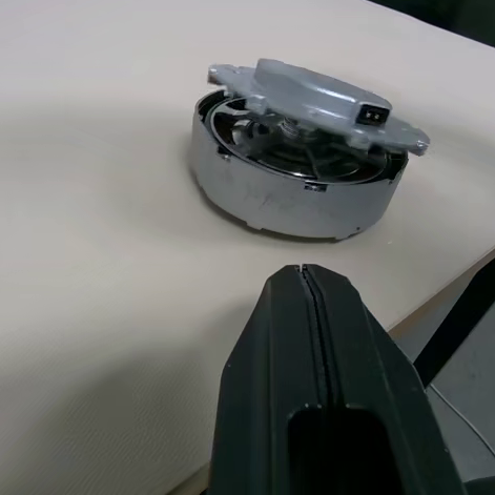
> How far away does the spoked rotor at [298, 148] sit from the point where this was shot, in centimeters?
It's about 14.9 cm away.
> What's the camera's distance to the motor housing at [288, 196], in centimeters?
Roughly 14.1 cm from the viewpoint.
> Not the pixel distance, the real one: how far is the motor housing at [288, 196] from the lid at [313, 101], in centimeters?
approx 3.8 cm
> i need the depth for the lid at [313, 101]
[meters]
The lid at [313, 101] sits about 0.150 m away.
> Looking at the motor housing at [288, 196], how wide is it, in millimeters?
80 mm or so.
